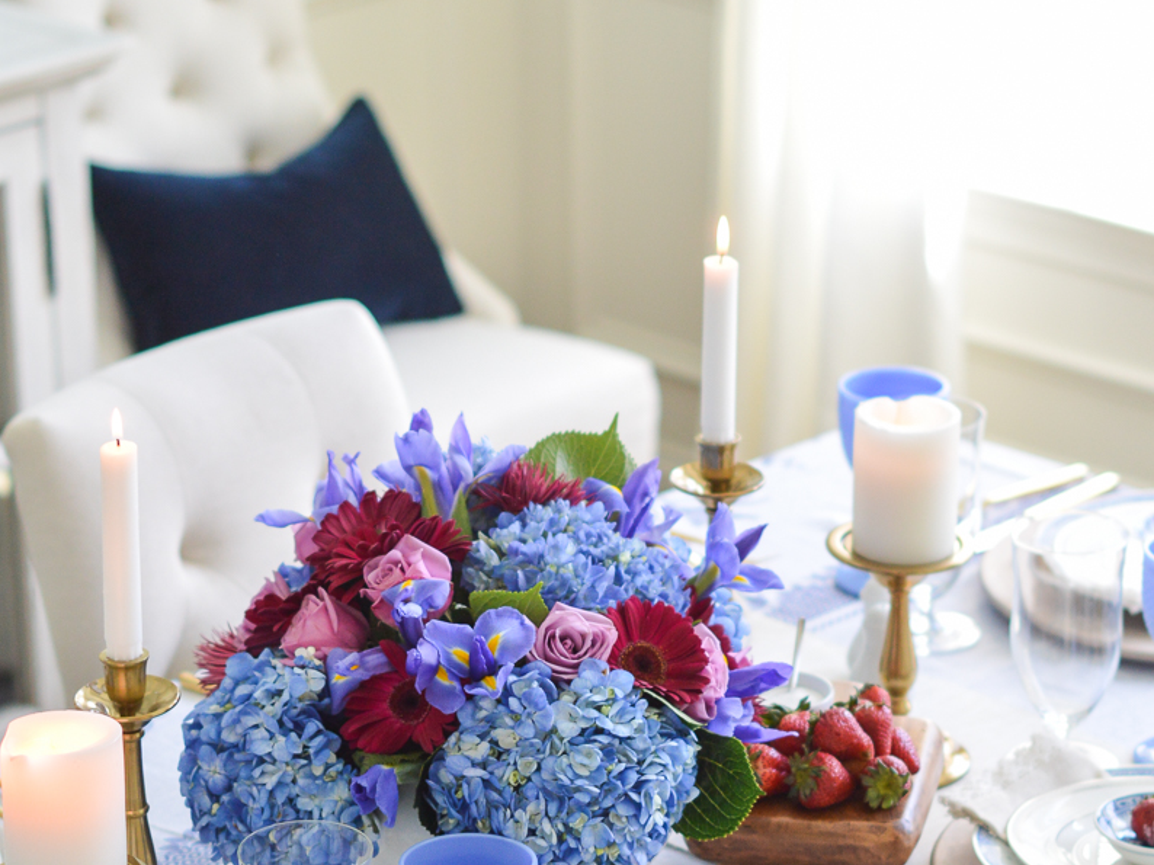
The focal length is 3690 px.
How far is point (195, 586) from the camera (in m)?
3.160
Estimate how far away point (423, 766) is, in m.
2.477
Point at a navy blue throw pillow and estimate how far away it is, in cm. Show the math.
Position in the image: (271, 239)
Opposite edges: (108, 247), (428, 230)
Span in pixels = √((428 - 108)² + (247 - 230)²) = 320 px
Physical span ≈ 38.4 cm
Depth = focal length × physical span / span in pixels = 3690 × 38.4 / 320 = 442.8 cm
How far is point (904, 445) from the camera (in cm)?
275.9
